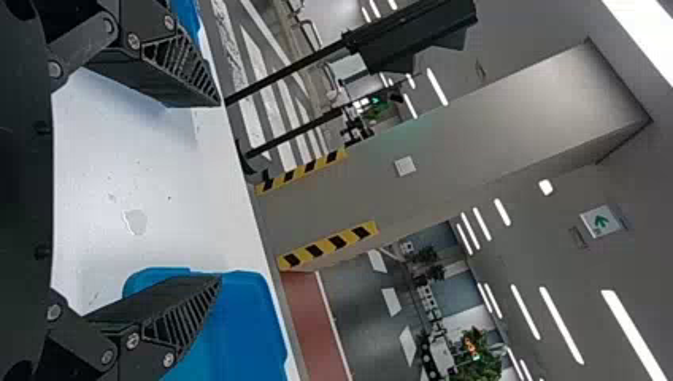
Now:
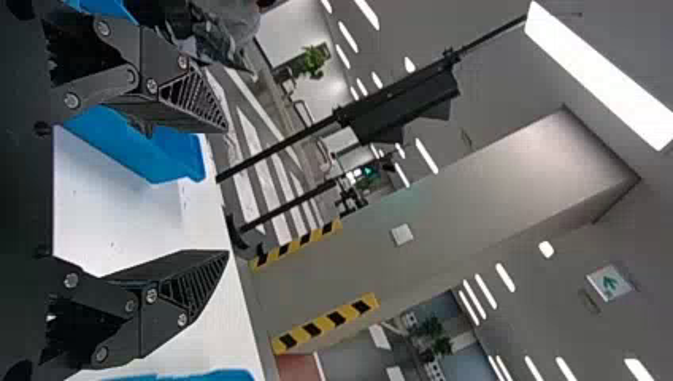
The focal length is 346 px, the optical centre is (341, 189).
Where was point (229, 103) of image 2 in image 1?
[232, 22]
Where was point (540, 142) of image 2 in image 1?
[555, 77]
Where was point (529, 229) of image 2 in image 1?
[531, 166]
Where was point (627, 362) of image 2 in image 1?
[603, 293]
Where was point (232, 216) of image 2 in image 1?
[238, 142]
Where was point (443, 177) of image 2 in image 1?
[450, 110]
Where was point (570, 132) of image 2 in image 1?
[589, 68]
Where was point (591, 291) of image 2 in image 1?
[581, 228]
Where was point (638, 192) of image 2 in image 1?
[647, 134]
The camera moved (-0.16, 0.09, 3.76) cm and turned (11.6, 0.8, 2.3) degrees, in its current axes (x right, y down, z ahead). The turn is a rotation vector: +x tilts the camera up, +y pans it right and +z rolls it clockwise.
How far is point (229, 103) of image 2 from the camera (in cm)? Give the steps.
In image 1: (232, 22)
Lens distortion: small
Without the rotation = (232, 22) rotated by (-11.6, -0.8, -2.3) degrees = (230, 105)
Parallax in y = 105 - 103 = 2 px, too small to triangulate
Estimated depth: about 447.9 cm
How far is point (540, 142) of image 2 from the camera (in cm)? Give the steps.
In image 1: (555, 77)
Lens distortion: small
Without the rotation = (555, 77) rotated by (-11.6, -0.8, -2.3) degrees = (536, 143)
Parallax in x = 536 - 540 = -4 px, too small to triangulate
Estimated depth: about 250.2 cm
